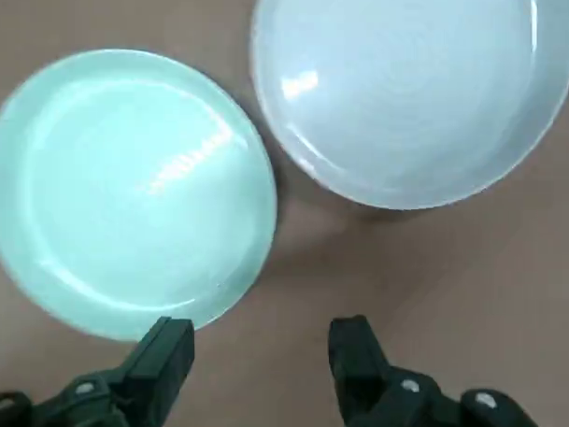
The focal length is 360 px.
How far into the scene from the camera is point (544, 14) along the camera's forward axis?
0.212 m

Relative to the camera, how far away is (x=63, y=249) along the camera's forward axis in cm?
24.9

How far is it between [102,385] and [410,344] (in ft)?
0.728

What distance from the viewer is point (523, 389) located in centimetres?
26.4

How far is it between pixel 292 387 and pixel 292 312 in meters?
0.060

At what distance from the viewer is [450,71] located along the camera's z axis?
222 mm

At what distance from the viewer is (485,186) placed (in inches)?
8.70

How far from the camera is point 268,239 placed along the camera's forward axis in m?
0.238

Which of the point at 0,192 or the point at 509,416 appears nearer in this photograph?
the point at 509,416

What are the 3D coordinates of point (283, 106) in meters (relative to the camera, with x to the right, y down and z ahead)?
(-0.001, -0.067, 0.225)

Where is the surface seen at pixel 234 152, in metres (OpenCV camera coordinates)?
(-0.032, -0.039, 0.234)

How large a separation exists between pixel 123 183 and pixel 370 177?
163 millimetres

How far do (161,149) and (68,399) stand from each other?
0.174m

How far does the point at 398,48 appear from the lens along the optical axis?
0.221 m

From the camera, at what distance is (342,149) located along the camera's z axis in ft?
0.758

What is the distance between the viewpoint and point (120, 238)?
0.248m

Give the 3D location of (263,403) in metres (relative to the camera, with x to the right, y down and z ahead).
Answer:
(-0.016, 0.143, 0.271)

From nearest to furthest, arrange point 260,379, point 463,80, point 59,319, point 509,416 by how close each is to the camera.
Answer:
point 509,416, point 463,80, point 59,319, point 260,379

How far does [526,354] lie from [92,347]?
0.319m

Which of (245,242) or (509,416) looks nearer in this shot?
(509,416)

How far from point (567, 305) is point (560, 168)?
98mm

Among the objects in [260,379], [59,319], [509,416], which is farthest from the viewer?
[260,379]
